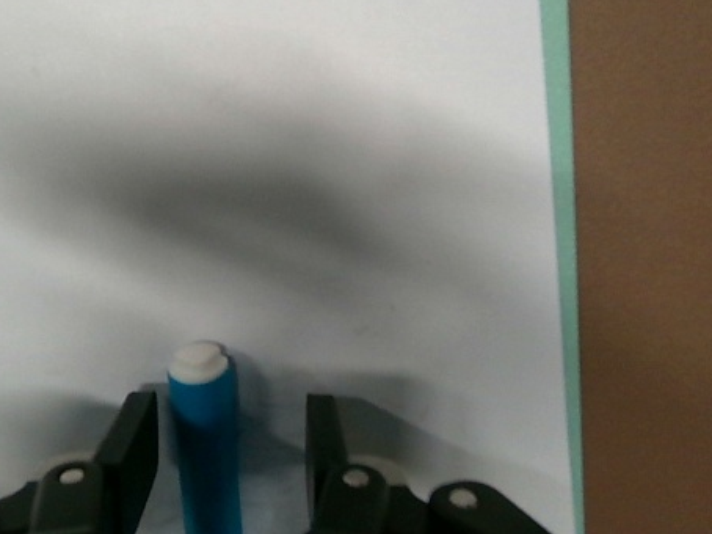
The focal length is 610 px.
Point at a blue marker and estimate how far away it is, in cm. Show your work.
Position in the image: (206, 459)
Endpoints: (175, 466), (241, 460)
Size in the image = √((241 − 175)² + (466 − 460)²) = 66 px
True size ≈ 1.7 cm
Depth = focal length × true size ÷ size in the image = 610 × 1.7 ÷ 66 = 15.7 cm
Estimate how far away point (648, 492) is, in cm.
16.9
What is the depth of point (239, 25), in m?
0.15
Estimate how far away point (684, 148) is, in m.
0.15
